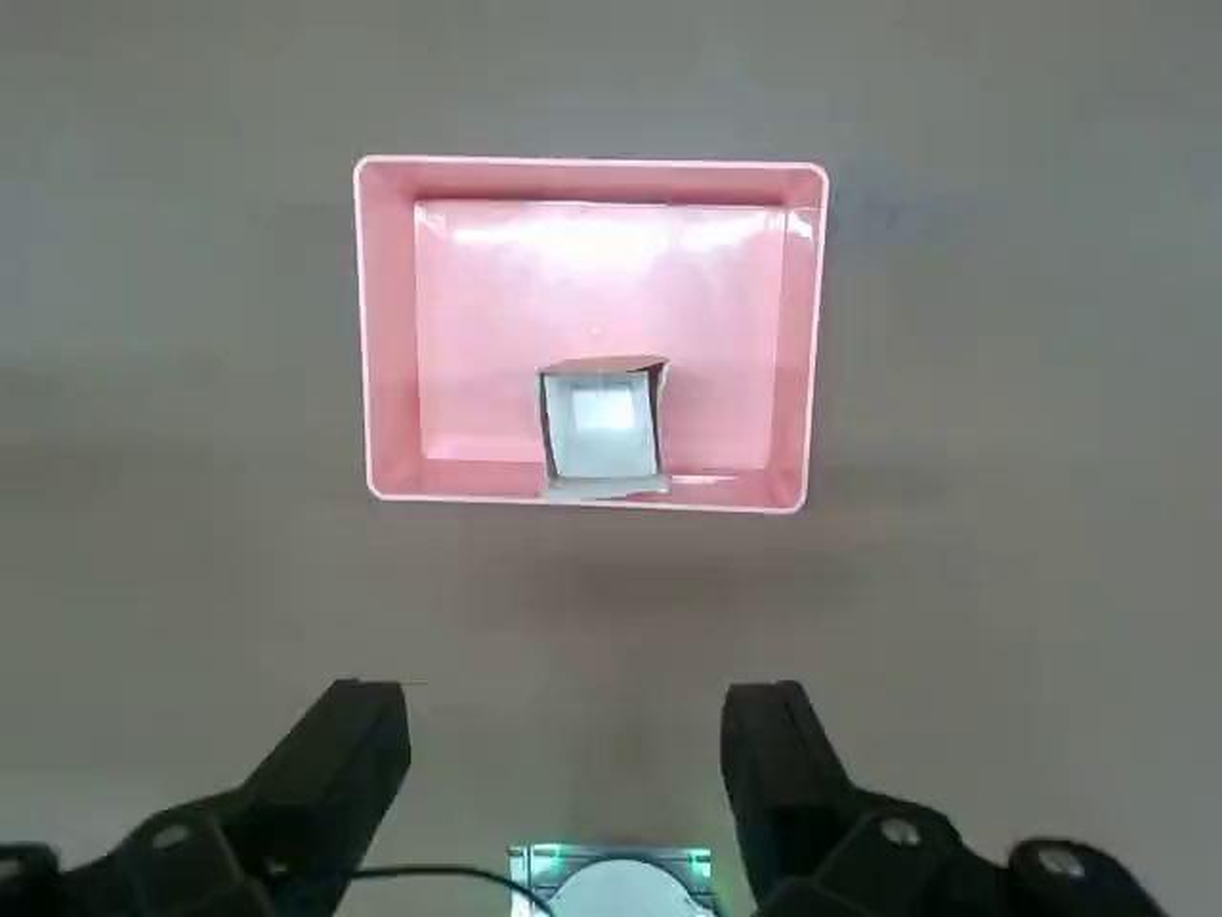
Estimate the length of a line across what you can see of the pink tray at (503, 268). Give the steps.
Actual span ≈ 32.3 cm
Edge pixels: (360, 330), (815, 338)
Apparent span = √((815 − 360)² + (338 − 330)²) = 455 px
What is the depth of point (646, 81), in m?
0.571
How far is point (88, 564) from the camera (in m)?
0.679
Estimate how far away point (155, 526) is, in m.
0.668
